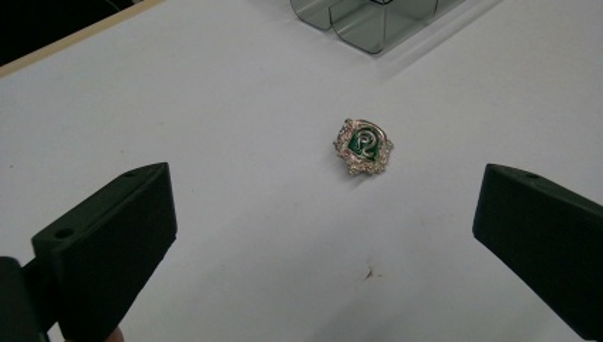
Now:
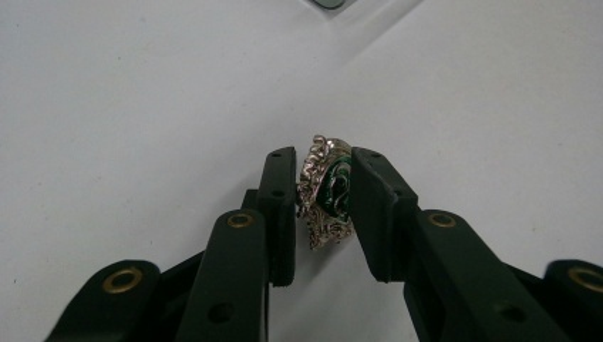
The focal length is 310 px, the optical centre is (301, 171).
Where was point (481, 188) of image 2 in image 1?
[477, 146]
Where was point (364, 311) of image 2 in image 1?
[390, 211]
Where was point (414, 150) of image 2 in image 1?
[429, 126]
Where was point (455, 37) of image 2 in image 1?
[462, 63]
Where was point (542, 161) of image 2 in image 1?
[526, 130]
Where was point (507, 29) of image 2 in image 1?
[502, 55]
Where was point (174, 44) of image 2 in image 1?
[278, 78]
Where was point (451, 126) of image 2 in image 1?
[457, 112]
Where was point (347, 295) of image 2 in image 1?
[379, 202]
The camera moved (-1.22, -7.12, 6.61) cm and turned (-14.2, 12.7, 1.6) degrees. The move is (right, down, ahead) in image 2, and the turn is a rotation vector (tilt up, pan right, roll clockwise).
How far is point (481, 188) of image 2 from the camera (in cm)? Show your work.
In image 1: (477, 146)
Lens distortion: small
Without the rotation = (477, 146) rotated by (14.2, -12.7, -1.6) degrees = (400, 68)
Parallax in y = 68 - 188 = -120 px
Pixels from centre = 68 - 171 = -103 px
Depth = (focal length * move down - pixels from centre * move ahead) / parallax = (310 * (-7.12) - (-103) * 6.61) / (-120) = (-2207.2 - (-680.83)) / (-120) = -1526.37 / (-120) = 12.7 cm
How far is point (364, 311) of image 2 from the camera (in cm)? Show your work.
In image 1: (390, 211)
Lens distortion: small
Without the rotation = (390, 211) rotated by (14.2, -12.7, -1.6) degrees = (319, 132)
Parallax in y = 132 - 311 = -179 px
Pixels from centre = 132 - 171 = -39 px
Depth = (focal length * move down - pixels from centre * move ahead) / parallax = (310 * (-7.12) - (-39) * 6.61) / (-179) = (-2207.2 - (-257.79)) / (-179) = -1949.41 / (-179) = 10.9 cm
